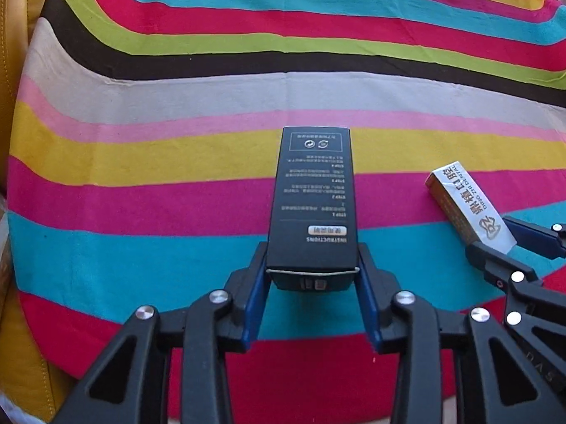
> How far does the camera sit from the black box in centimeters? A rough figure will do.
approx. 10 cm
> Can you estimate how wide the black box actually is in centimeters? A rough figure will do.
approx. 4 cm
> How far is the striped cloth at (169,66) to the black box at (313,241) in centimeters? A rough figure will do.
approx. 26 cm
> Estimate the distance between the camera and the striped cloth. Give it in centimeters. A rough figure will do.
approx. 23 cm
